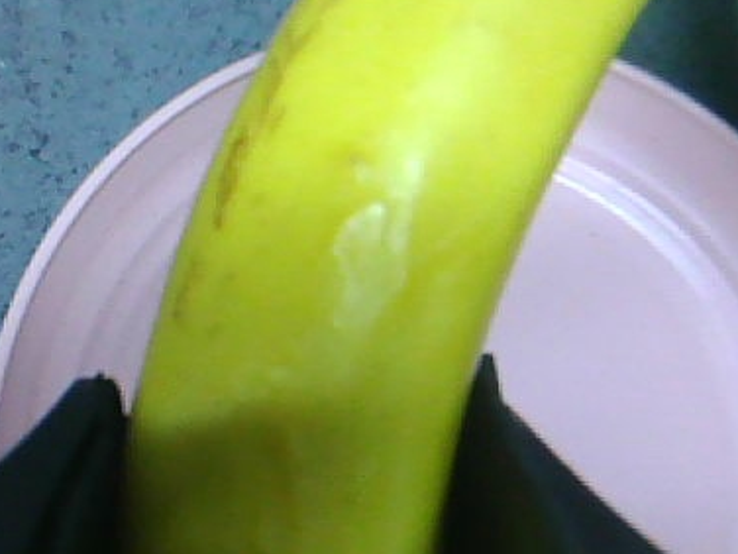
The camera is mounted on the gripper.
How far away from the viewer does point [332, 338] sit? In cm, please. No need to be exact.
10
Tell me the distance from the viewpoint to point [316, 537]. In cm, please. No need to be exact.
10
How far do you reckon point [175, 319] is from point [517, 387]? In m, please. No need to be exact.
0.14
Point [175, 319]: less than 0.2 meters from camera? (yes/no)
Yes.
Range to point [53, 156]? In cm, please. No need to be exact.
23
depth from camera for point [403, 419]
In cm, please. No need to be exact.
10
